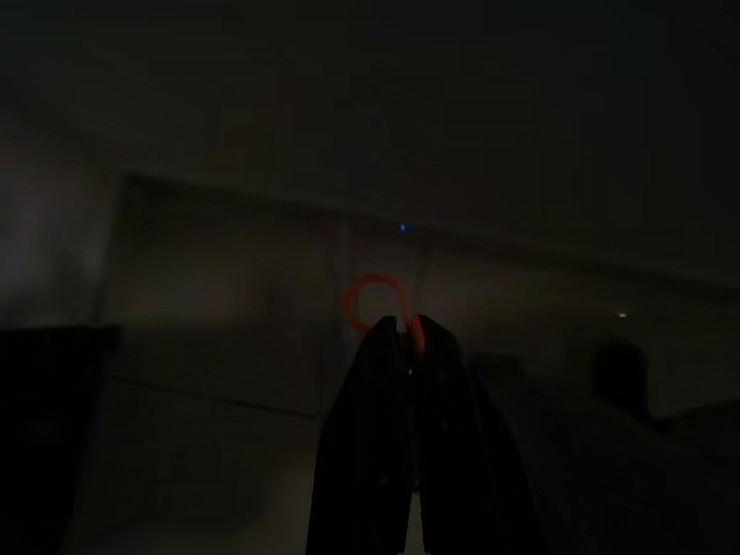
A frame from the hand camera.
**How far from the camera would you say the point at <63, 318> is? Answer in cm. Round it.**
52 cm

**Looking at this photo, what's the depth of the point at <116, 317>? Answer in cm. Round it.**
63 cm

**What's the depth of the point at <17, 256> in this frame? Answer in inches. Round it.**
18 in

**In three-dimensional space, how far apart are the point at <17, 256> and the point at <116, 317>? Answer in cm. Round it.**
19 cm

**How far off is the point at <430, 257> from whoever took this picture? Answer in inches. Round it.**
25 in

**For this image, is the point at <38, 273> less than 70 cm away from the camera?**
Yep

